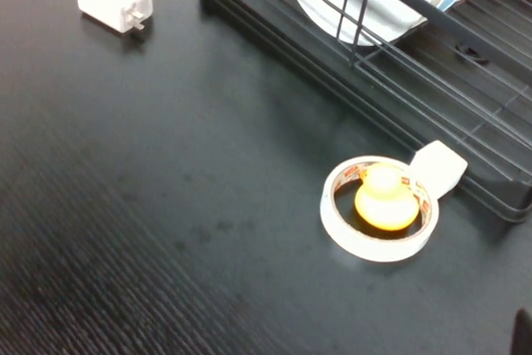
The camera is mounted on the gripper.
**Question:** Would you mind estimating how wide the yellow duck is, in centimetres? Roughly is fine. Write numbers in words.
**Answer:** Five centimetres.

